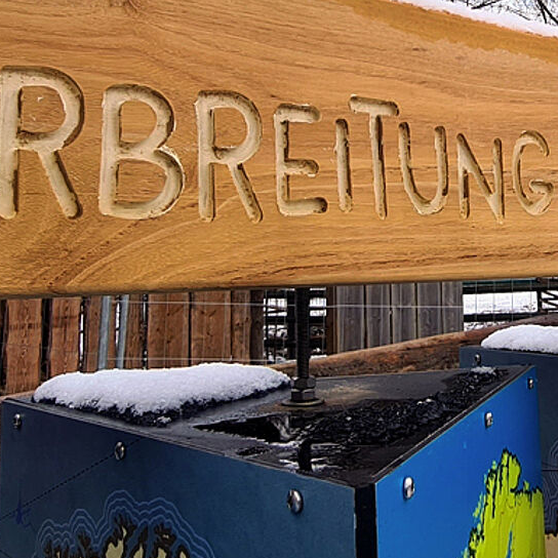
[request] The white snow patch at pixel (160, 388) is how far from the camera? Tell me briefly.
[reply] Estimated at 717 mm.
